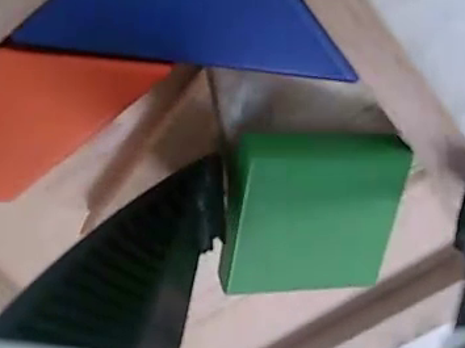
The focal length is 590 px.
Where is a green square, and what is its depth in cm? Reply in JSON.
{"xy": [313, 212], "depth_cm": 12.4}
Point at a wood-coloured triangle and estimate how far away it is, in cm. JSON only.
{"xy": [168, 138], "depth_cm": 12.8}
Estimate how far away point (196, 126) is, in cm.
12.7
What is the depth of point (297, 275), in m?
0.130
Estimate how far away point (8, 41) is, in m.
0.113
